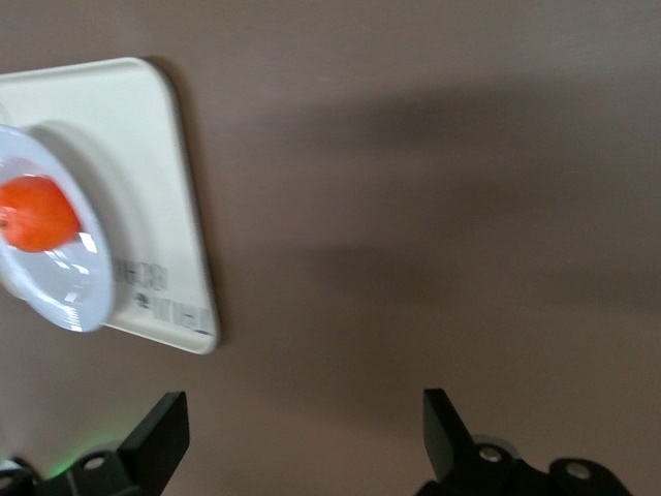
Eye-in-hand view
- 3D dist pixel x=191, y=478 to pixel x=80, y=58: 49.9 cm
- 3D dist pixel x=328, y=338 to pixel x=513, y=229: 16.4 cm
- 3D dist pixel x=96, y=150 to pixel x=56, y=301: 24.4 cm
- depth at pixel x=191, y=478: 51.9 cm
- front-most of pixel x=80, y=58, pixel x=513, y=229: pixel x=513, y=229
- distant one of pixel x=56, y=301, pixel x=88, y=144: pixel x=56, y=301
